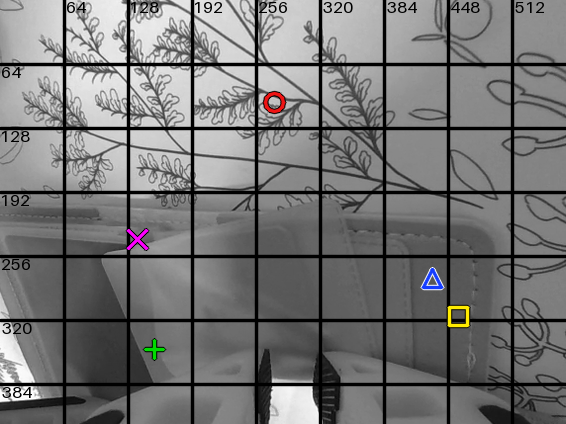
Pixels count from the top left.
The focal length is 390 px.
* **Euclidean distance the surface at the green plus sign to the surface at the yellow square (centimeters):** 8.2
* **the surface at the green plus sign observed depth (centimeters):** 11.0
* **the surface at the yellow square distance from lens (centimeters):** 7.5
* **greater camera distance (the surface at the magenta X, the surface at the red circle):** surface at the magenta X
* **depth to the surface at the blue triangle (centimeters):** 7.5
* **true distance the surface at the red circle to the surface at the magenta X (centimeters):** 5.2
